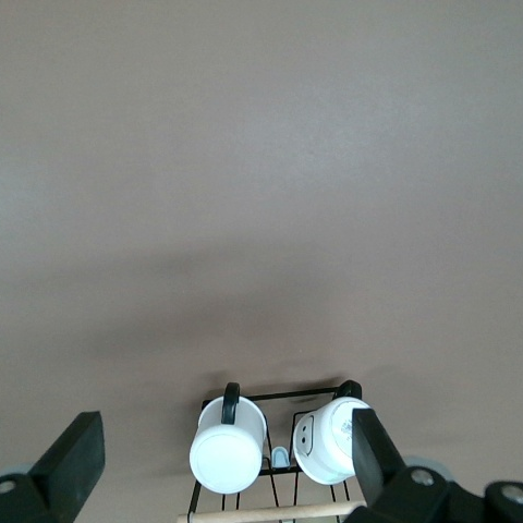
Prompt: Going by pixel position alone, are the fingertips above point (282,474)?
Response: yes

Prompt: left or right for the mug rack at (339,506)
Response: right

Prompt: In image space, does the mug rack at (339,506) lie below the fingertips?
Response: yes

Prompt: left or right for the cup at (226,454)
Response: left

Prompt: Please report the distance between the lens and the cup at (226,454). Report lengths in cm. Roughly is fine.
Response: around 48 cm

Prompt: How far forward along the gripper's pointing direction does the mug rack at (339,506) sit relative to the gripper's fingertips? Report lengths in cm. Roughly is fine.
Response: around 29 cm

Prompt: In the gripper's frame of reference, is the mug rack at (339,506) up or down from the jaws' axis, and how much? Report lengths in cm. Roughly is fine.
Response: down 25 cm

